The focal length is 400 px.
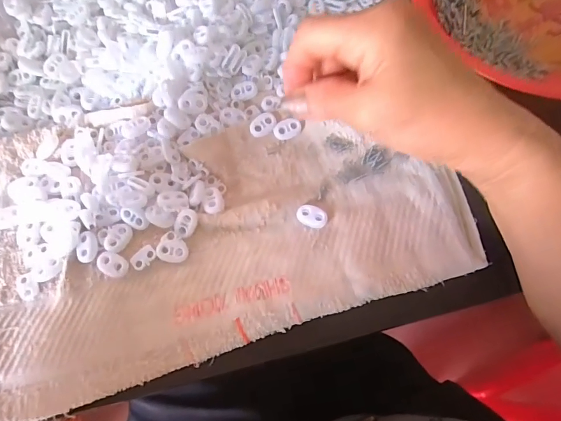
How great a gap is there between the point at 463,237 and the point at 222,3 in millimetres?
275

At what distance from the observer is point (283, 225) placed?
293mm

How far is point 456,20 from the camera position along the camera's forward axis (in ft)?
1.157

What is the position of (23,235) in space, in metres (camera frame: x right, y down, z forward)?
(-0.186, 0.018, 0.290)

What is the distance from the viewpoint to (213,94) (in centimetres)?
32.4

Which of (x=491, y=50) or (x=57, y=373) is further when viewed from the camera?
(x=491, y=50)

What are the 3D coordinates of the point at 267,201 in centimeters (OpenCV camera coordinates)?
(-0.9, -0.6, 29.1)

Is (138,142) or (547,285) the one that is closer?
(547,285)

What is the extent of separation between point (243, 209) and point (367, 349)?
10.18 inches

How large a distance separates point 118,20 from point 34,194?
6.53 inches

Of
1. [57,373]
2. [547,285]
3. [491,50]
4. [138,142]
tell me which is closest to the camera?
[547,285]

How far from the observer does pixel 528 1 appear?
14.42 inches

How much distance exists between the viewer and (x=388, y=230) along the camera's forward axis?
28.6 cm

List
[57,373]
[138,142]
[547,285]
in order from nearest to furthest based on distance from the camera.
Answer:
[547,285] < [57,373] < [138,142]

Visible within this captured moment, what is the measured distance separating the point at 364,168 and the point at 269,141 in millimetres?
77

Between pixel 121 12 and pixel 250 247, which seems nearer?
pixel 250 247

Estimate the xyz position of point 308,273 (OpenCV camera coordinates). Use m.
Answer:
(0.019, 0.043, 0.275)

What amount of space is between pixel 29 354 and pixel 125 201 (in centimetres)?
11.8

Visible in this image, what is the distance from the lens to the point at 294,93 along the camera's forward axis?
0.244 metres

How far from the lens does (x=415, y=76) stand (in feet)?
0.637

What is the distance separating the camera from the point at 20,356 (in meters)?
0.265

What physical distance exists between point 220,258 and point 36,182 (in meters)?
0.153

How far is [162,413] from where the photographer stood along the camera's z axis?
0.357 meters
